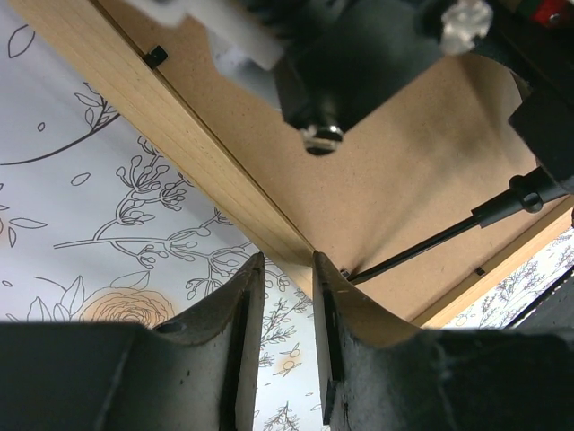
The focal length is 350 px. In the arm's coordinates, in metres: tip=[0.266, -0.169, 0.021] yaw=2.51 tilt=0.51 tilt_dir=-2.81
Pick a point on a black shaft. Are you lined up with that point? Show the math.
Black shaft: pixel (469, 224)
Going straight down, the gripper lands at: (287, 262)
Error right in the image ≈ 0.077 m
Error up in the image ≈ 0.015 m
Image right, in the arm's axes = (cos(yaw), sin(yaw)) = (cos(2.51), sin(2.51)) = (-0.807, 0.590)
Image up, in the arm's axes = (-sin(yaw), cos(yaw)) = (-0.590, -0.807)
Move = error right × image right + error up × image up = 0.077 × (-0.807, 0.590) + 0.015 × (-0.590, -0.807) = (-0.071, 0.033) m
Target = tip + move = (0.266, -0.169) + (-0.071, 0.033) = (0.195, -0.136) m
Distance to move = √((-0.071)² + 0.033²) = 0.078 m
Lined up (within 0.02 m)? 0.078 ≥ 0.02, so no
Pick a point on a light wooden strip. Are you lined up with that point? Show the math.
Light wooden strip: pixel (536, 237)
Going straight down, the gripper lands at: (287, 262)
Error right in the image ≈ 0.153 m
Error up in the image ≈ -0.016 m (as if seen from straight overhead; perspective puts the point's pixel above the landing spot)
Image right, in the arm's axes = (cos(yaw), sin(yaw)) = (cos(2.51), sin(2.51)) = (-0.807, 0.590)
Image up, in the arm's axes = (-sin(yaw), cos(yaw)) = (-0.590, -0.807)
Move = error right × image right + error up × image up = 0.153 × (-0.807, 0.590) + (-0.016) × (-0.590, -0.807) = (-0.114, 0.103) m
Target = tip + move = (0.266, -0.169) + (-0.114, 0.103) = (0.152, -0.066) m
Distance to move = √((-0.114)² + 0.103²) = 0.154 m
Lined up (within 0.02 m)? 0.154 ≥ 0.02, so no
